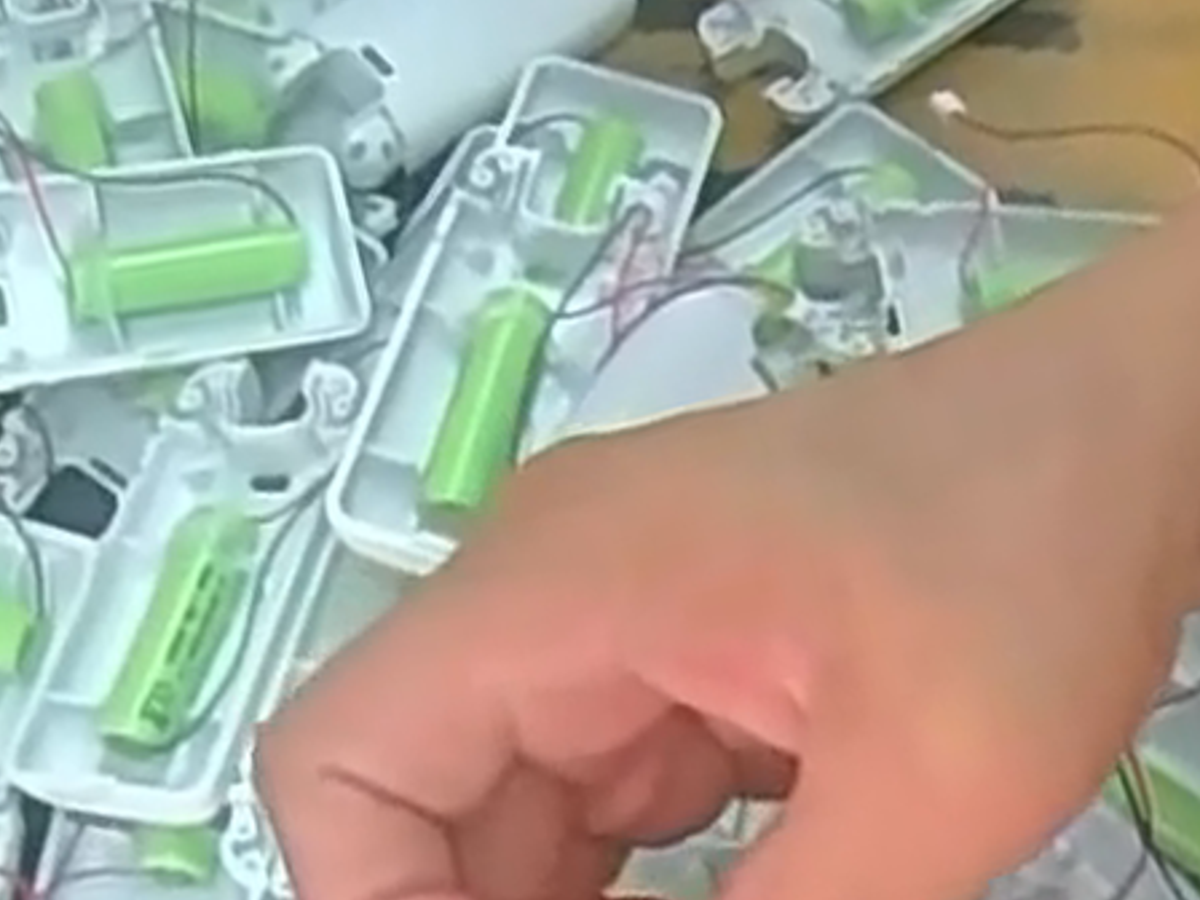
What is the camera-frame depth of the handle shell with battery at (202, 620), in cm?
39.9
